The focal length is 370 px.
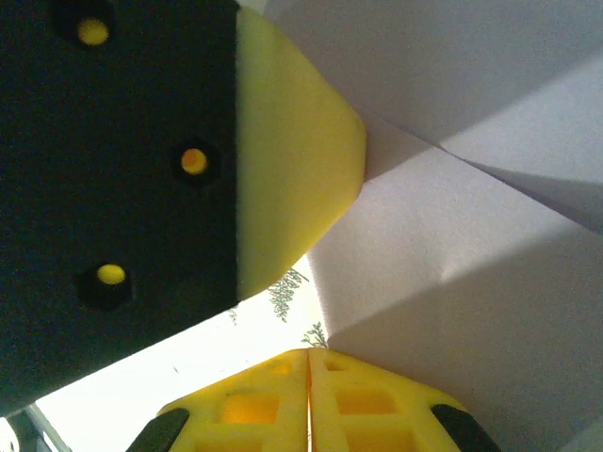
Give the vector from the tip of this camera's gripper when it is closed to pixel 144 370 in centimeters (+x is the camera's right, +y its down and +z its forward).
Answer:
(-6.5, 2.2, 5.2)

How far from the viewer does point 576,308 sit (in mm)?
61

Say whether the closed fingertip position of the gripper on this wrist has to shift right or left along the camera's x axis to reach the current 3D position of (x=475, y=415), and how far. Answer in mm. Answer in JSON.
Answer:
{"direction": "right", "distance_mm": 34}

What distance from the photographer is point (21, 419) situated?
0.239 metres

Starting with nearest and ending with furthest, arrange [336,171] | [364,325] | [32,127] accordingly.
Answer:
[32,127]
[336,171]
[364,325]

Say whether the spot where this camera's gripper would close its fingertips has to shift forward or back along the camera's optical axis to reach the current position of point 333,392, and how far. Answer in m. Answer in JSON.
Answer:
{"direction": "back", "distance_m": 0.025}

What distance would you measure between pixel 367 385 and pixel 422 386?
0.034ft

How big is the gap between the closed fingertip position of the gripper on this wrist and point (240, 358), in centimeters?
2.8

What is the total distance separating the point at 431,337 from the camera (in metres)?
0.077

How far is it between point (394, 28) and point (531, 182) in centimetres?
3.7

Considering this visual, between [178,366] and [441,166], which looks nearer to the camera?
[441,166]

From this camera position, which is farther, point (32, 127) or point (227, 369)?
point (227, 369)

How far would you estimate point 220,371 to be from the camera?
0.118 m

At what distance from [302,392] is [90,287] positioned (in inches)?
1.72

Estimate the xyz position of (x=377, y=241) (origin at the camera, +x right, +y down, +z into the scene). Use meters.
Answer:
(0.016, 0.003, 0.079)

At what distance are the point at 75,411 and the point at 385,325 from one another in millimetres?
196

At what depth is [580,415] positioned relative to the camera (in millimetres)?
64

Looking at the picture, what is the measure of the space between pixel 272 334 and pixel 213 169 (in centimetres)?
7.0

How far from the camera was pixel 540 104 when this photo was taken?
0.058 meters

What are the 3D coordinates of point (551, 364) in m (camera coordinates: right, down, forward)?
(0.044, 0.025, 0.065)

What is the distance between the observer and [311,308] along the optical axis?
0.093m

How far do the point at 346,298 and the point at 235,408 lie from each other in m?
0.033

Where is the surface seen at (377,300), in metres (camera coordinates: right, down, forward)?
(0.016, 0.017, 0.082)

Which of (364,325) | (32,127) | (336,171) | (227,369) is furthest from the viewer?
(227,369)

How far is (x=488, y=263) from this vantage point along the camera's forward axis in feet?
0.222

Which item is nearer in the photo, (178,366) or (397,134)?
(397,134)

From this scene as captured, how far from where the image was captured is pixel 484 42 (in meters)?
0.061
